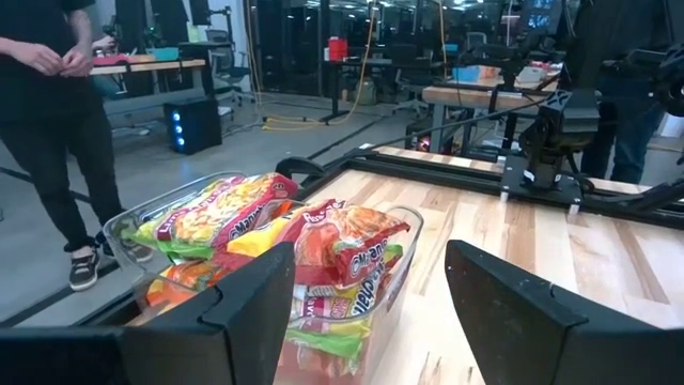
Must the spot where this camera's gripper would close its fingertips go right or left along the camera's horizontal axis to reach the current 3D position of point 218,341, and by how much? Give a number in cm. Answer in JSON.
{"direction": "left", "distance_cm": 3.0}

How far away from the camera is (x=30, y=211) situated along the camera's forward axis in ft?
7.917

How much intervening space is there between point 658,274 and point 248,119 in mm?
4741

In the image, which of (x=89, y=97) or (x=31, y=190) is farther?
(x=31, y=190)

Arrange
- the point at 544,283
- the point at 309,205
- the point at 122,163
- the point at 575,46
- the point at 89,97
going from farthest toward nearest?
the point at 122,163 → the point at 89,97 → the point at 575,46 → the point at 309,205 → the point at 544,283

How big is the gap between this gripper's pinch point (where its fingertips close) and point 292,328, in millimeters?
165

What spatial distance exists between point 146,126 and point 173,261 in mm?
4153

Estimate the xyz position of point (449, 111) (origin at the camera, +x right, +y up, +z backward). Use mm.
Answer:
(584, 467, -1919)

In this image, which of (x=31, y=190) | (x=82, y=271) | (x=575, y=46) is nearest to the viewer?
(x=575, y=46)

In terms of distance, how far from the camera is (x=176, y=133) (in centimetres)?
347.9

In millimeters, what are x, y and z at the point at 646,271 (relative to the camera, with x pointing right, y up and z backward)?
(374, -93, -424)

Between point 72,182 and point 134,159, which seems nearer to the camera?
point 72,182

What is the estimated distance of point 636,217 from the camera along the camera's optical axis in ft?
1.765

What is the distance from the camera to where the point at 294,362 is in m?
0.265

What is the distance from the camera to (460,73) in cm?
208.8

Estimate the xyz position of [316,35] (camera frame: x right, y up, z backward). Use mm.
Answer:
(-398, 2334, -5035)

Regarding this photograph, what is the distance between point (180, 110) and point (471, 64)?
2.718m

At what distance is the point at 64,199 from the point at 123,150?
228.2cm

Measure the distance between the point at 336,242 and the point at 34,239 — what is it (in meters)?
2.633

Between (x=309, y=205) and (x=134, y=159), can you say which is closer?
(x=309, y=205)

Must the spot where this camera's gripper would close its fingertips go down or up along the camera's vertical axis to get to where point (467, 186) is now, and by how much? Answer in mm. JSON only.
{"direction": "up", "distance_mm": 36}

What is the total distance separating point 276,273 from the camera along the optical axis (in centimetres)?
8.3

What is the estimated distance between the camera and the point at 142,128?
378.3cm

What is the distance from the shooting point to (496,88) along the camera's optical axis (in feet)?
5.595

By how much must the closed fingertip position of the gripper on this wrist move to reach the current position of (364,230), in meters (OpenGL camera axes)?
(0.007, -0.009, -0.173)

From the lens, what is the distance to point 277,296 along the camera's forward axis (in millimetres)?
84

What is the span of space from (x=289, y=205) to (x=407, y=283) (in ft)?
0.540
